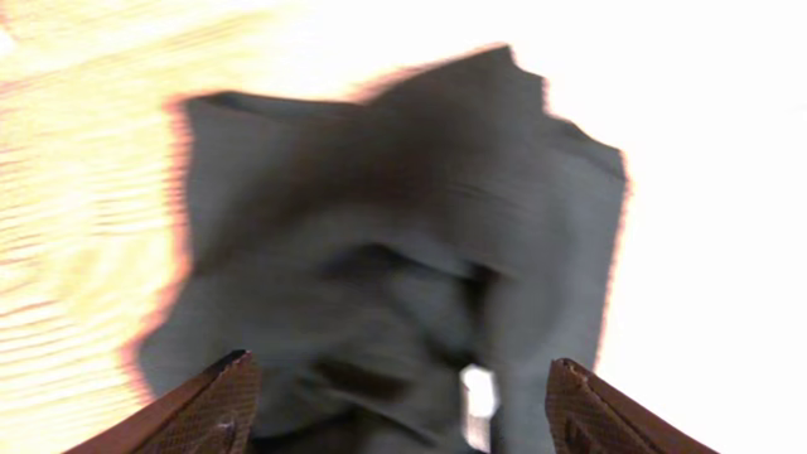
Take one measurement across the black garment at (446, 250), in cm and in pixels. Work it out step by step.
Actual size ≈ 21.7 cm
Edge pixels: (192, 248), (610, 252)
Size in the image = √((610 − 192)² + (252 − 248)²) = 418 px
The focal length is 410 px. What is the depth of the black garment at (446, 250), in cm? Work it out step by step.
Depth = focal length × actual size / size in the image = 410 × 21.7 / 418 = 21.3 cm
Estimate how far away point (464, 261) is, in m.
0.205
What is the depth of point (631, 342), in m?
0.215
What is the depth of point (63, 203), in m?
0.215
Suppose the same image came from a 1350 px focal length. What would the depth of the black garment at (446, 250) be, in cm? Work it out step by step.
Depth = focal length × actual size / size in the image = 1350 × 21.7 / 418 = 70.1 cm
